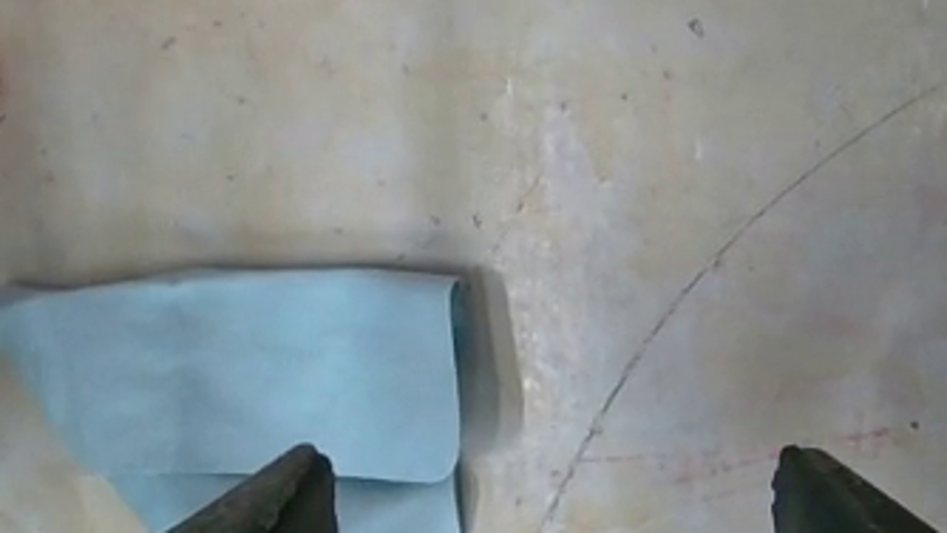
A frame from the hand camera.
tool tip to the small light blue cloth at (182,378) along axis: 57 millimetres.
